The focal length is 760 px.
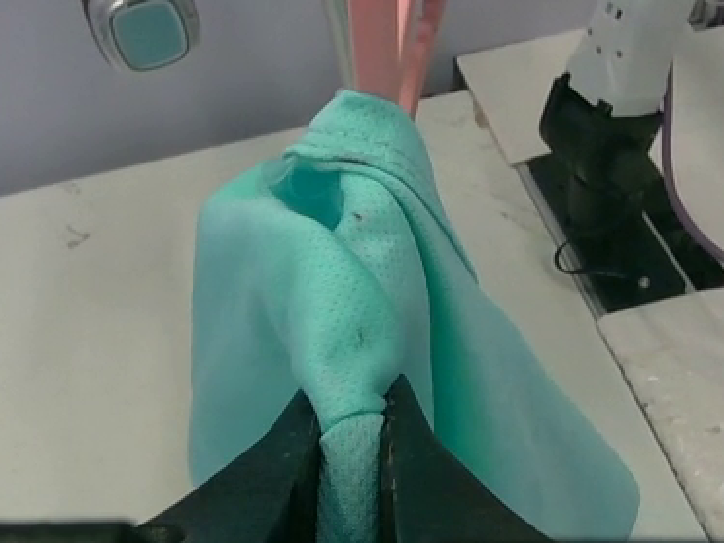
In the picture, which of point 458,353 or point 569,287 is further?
point 569,287

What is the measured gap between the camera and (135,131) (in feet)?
2.888

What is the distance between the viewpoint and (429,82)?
908 mm

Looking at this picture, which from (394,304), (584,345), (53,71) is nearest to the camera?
(394,304)

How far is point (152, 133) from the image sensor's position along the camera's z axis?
887mm

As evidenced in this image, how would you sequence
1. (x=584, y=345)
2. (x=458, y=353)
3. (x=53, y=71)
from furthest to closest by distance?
(x=53, y=71) → (x=584, y=345) → (x=458, y=353)

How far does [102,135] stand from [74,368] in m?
0.317

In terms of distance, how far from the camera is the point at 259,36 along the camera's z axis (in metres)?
0.828

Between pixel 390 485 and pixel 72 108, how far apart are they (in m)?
0.845

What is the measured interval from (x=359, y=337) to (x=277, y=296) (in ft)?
0.067

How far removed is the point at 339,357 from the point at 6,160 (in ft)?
2.828

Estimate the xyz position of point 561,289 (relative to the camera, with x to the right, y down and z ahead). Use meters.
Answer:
(0.175, 0.016, 0.657)

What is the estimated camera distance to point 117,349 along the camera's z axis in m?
0.678

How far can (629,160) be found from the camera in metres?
0.576

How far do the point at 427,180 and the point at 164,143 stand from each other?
0.796m

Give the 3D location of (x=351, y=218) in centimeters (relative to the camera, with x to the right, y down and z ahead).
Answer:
(-0.2, -1.0, 14.0)

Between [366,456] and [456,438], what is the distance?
0.071m

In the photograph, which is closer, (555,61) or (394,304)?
(394,304)

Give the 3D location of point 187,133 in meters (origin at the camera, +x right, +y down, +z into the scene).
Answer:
(-0.202, -0.160, 0.896)

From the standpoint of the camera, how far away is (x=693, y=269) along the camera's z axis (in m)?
0.647

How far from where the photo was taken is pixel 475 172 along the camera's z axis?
0.772 meters

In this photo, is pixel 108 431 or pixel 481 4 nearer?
pixel 108 431

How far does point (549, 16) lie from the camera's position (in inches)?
34.51
